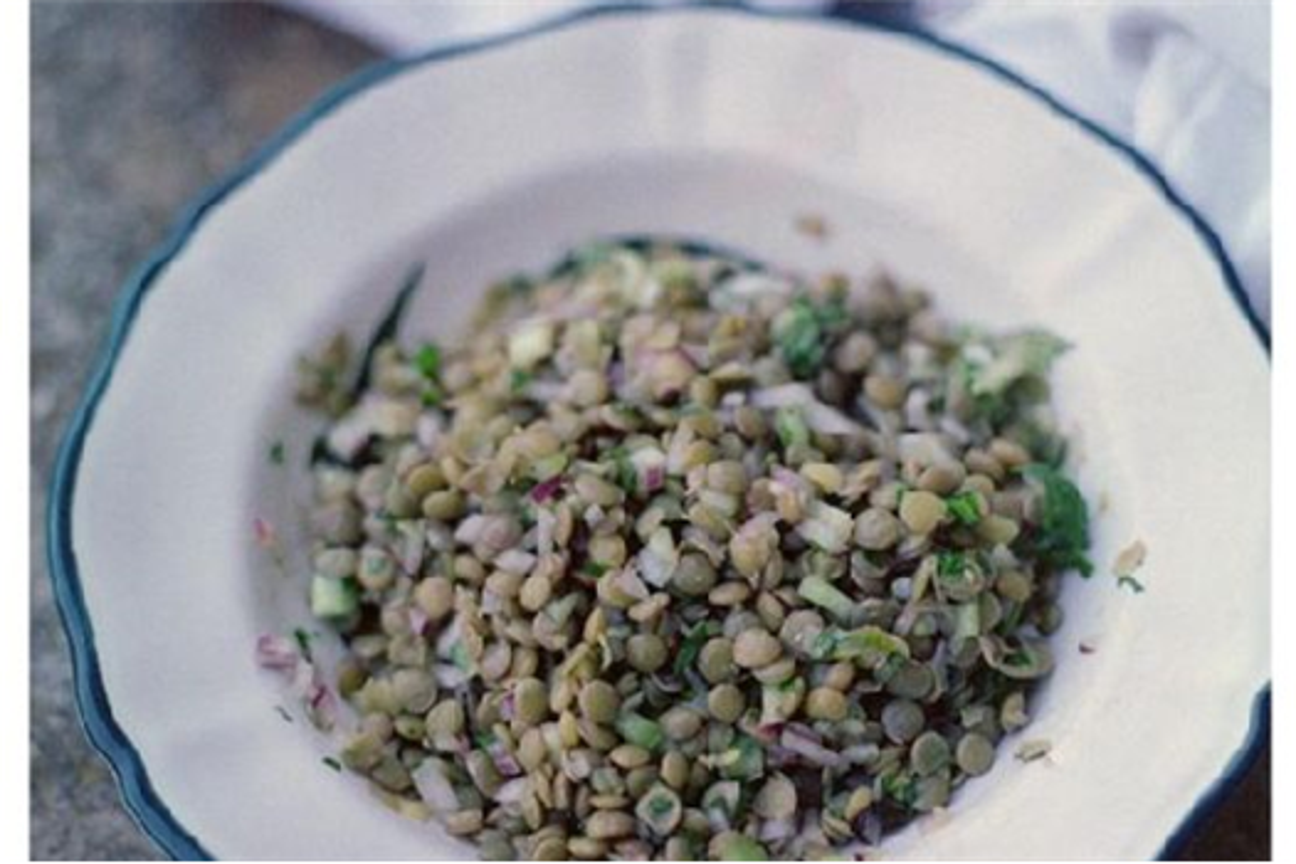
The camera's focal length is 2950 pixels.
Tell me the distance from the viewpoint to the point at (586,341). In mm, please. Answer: 450
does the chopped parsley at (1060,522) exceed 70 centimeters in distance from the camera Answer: No
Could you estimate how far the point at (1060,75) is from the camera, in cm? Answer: 48.5
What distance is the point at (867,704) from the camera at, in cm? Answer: 41.8
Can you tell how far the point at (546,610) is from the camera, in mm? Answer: 419
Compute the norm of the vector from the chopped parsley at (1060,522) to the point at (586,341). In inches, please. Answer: 3.0
